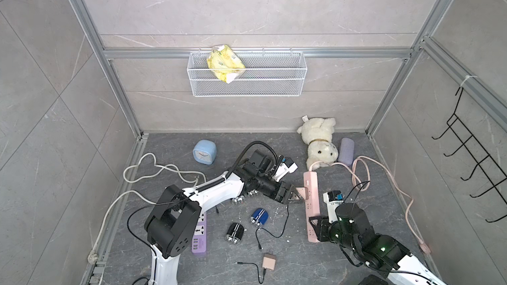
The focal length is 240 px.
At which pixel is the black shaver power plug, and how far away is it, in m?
(235, 232), 0.873 m
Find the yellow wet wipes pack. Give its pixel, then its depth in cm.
(222, 60), 87.9 cm
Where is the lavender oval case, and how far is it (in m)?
(346, 149), 1.125 m
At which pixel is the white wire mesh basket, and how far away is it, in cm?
(264, 75), 90.8 cm
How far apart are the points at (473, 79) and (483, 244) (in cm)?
48.0
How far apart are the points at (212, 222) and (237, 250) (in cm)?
14.3
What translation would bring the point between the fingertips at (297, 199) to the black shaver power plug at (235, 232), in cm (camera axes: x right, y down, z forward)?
-21.1, 13.0, 5.4
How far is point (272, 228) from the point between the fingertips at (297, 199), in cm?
17.3
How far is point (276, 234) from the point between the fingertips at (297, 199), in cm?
17.7
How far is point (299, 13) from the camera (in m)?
0.84
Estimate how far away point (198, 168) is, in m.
1.09
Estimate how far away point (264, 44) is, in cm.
92.7
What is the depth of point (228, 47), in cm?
89.5
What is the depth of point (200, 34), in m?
0.90
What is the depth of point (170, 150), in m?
1.16
